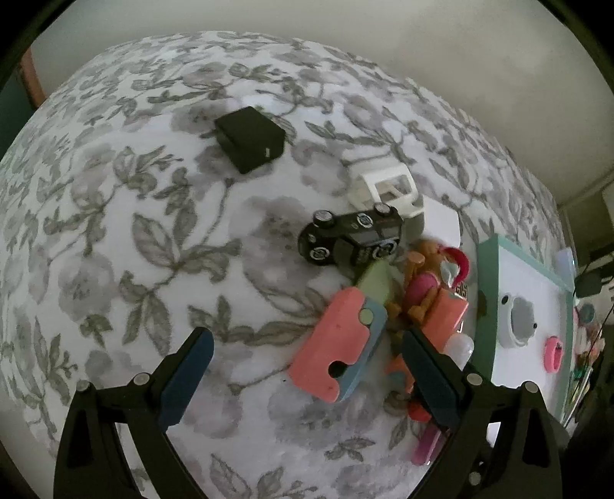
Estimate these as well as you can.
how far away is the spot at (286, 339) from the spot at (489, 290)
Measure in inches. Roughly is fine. 7
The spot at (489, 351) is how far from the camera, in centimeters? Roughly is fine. 14
